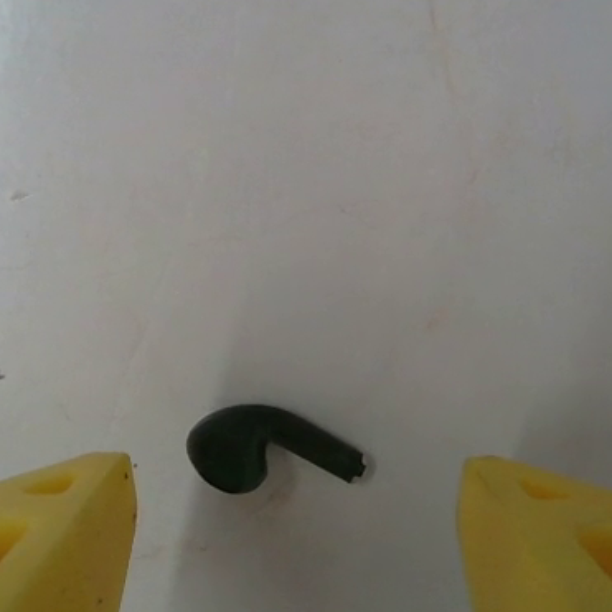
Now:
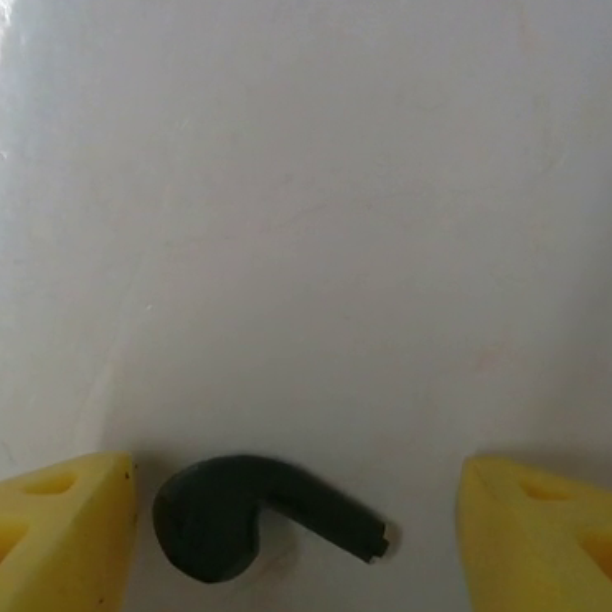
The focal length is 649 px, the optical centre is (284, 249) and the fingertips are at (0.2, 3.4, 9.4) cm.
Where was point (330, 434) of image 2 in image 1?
[319, 383]
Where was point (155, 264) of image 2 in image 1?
[181, 260]
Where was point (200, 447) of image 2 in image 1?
[220, 399]
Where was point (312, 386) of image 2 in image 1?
[305, 347]
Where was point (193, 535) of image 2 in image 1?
[216, 468]
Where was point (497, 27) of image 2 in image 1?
[430, 77]
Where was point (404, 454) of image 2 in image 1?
[376, 396]
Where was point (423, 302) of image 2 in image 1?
[385, 281]
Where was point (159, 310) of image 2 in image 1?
[185, 296]
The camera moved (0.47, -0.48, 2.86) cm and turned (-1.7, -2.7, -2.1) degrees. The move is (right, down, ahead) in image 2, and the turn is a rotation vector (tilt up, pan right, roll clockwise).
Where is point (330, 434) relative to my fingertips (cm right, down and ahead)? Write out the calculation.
Same point in image 1: (319, 383)
Lens distortion: small
Corrected for the turn = (319, 383) rotated by (1.7, 2.7, 2.1) degrees = (345, 365)
Shift in y = 365 - 434 = -69 px
Pixels from centre = 365 - 249 = 116 px
Depth = (focal length × move down - pixels from centre × move ahead) / shift = (649 × (-0.48) - 116 × 2.86) / (-69) = (-311.52 - 331.76) / (-69) = -643.28 / (-69) = 9.3 cm
Right of the camera = (x - centre x) × depth / focal length = (330 - 284) × 9.3 / 649 = 0.7 cm
Down from the camera = (y - centre y) × depth / focal length = (434 - 249) × 9.3 / 649 = 2.7 cm
From the fingertips = (right, down, depth) - fingertips = (0.7, 2.7, 9.3) - (0.2, 3.4, 9.4) = (0.5, -0.7, -0.1) cm
Between the fingers? yes
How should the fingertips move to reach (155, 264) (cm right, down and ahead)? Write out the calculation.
Same point in image 1: (181, 260)
Lens distortion: small
Corrected for the turn = (181, 260) rotated by (1.7, 2.7, 2.1) degrees = (212, 238)
Shift in x = 212 - 155 = 57 px
Pixels from centre = 212 - 284 = -72 px
Depth = (focal length × move right - pixels from centre × move ahead) / shift = (649 × 0.47 - (-72) × 2.86) / 57 = (305.03 - (-205.92)) / 57 = 510.95 / 57 = 9.0 cm
Right of the camera = (x - centre x) × depth / focal length = (155 - 284) × 9.0 / 649 = -1.8 cm
Down from the camera = (y - centre y) × depth / focal length = (264 - 249) × 9.0 / 649 = 0.2 cm
From the fingertips = (right, down, depth) - fingertips = (-1.8, 0.2, 9.0) - (0.2, 3.4, 9.4) = (-2.0, -3.2, -0.4) cm
Between the fingers? no
